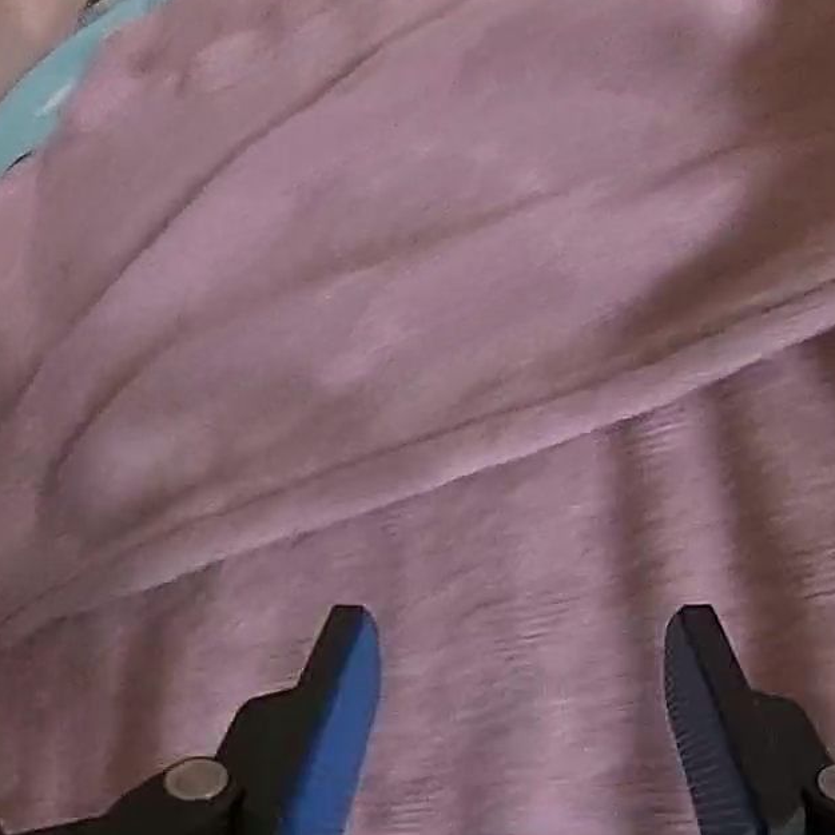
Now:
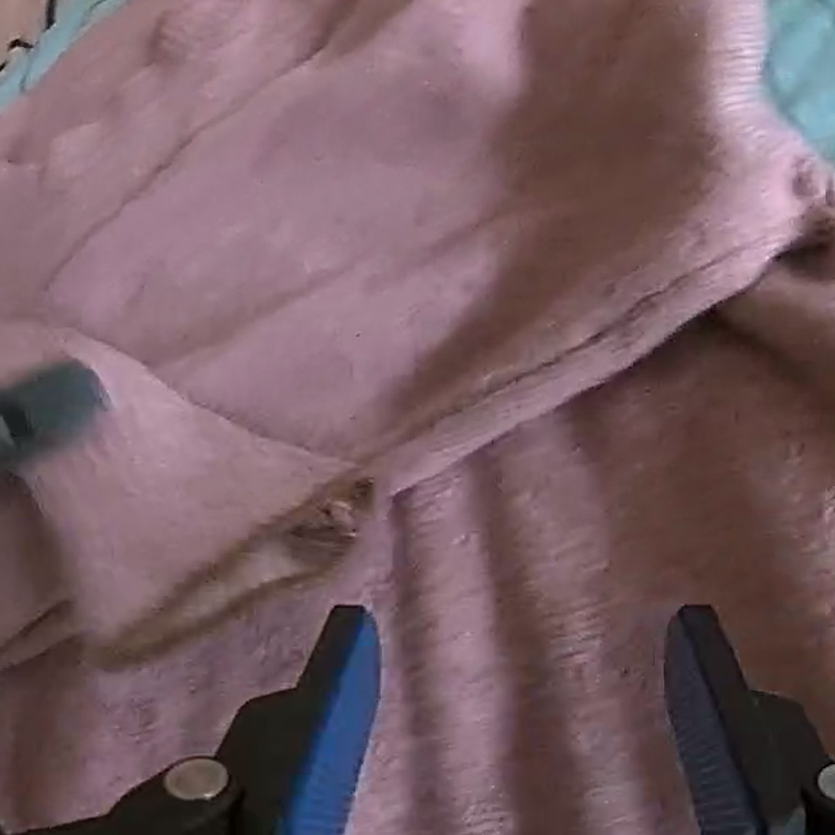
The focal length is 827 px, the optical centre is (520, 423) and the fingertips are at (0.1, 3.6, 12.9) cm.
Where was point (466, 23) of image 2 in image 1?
out of view
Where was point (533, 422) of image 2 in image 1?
[781, 353]
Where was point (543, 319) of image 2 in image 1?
[799, 249]
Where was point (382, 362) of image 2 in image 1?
[610, 285]
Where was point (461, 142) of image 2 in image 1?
[697, 71]
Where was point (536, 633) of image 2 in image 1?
[782, 572]
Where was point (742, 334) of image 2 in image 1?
out of view
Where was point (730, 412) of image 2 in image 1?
out of view
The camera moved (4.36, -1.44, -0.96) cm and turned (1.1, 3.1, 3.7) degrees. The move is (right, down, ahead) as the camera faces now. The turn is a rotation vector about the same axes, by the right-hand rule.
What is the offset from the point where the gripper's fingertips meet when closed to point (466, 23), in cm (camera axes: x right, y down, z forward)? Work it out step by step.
Match in image 1: out of view, so can't triangulate
Depth ≈ 20.0 cm
Right of the camera ≈ -1.4 cm
Down from the camera ≈ -10.6 cm
Offset = (right, down, depth) − fingertips = (-1.4, -10.6, 20.0) − (0.1, 3.6, 12.9) = (-1.5, -14.2, 7.1) cm
Between the fingers? no
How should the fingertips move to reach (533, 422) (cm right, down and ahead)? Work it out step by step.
Match in image 1: (781, 353)
Lens distortion: small
Corrected for the turn = (781, 353) rotated by (-1.1, -3.1, -3.7) degrees = (728, 355)
Shift in x = 728 − 533 = 195 px
Pixels from centre = 728 − 520 = 208 px
Depth = (focal length × move right − pixels from centre × move ahead) ÷ shift = (827 × 4.36 − 208 × (-0.96)) ÷ 195 = (3605.72 − (-199.68)) ÷ 195 = 3805.4 ÷ 195 = 19.5 cm
Right of the camera = (x − centre x) × depth ÷ focal length = (533 − 520) × 19.5 ÷ 827 = 0.3 cm
Down from the camera = (y − centre y) × depth ÷ focal length = (422 − 423) × 19.5 ÷ 827 = 0.0 cm
Offset = (right, down, depth) − fingertips = (0.3, 0.0, 19.5) − (0.1, 3.6, 12.9) = (0.2, -3.6, 6.6) cm
Between the fingers? no
